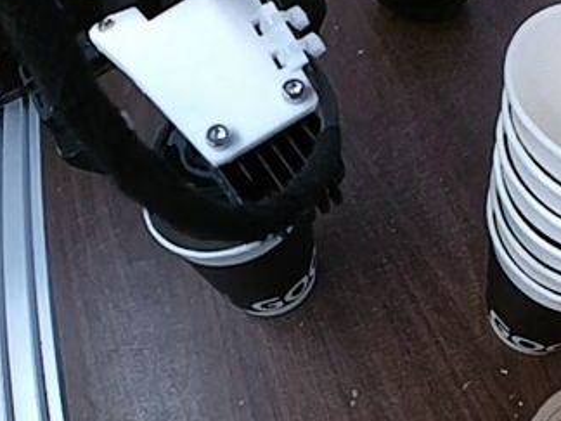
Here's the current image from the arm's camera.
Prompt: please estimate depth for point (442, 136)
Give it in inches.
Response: 16.4 inches

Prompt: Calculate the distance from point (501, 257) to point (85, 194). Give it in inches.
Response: 12.9 inches

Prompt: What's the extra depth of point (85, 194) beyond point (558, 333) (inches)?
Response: 7.2 inches

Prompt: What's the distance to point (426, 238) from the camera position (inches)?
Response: 14.9 inches

